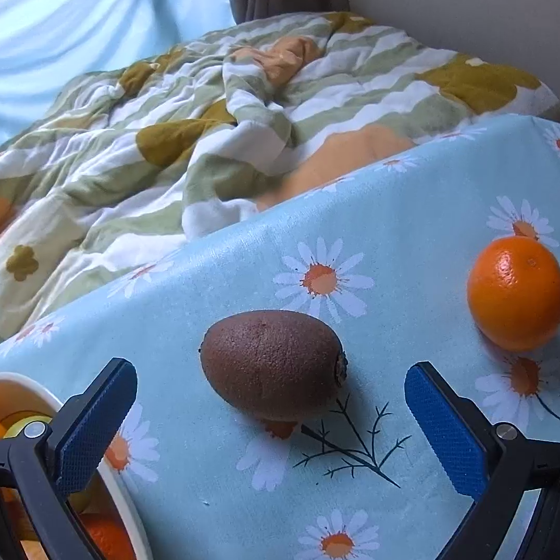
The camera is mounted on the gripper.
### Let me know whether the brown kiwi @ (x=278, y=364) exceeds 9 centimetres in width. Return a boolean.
false

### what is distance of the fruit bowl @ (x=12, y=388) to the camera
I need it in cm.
13.3 centimetres

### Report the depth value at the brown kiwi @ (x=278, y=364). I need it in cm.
12.1 centimetres

